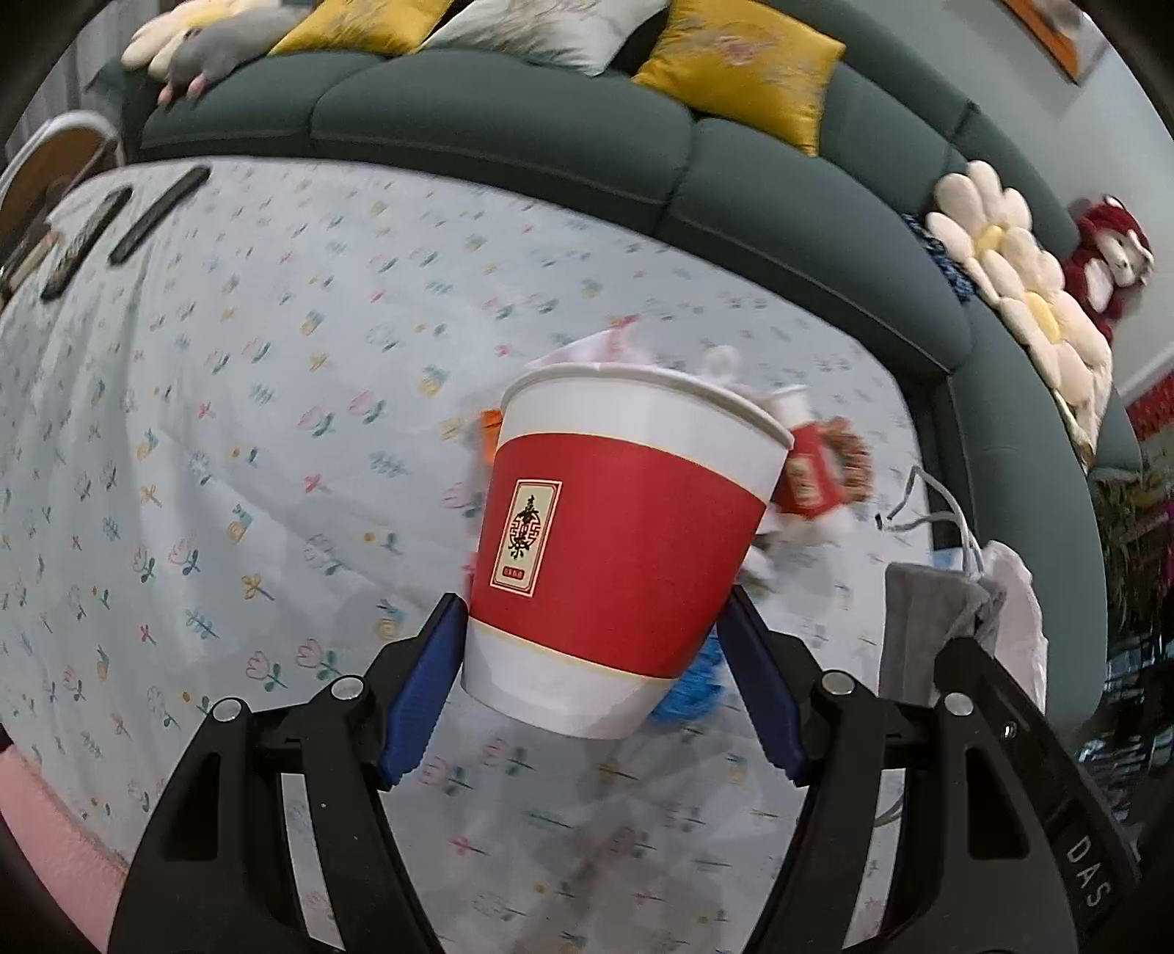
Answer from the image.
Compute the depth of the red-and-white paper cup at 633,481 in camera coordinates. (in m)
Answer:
About 0.098 meters.
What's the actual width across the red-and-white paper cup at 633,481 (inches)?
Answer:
About 2.5 inches.
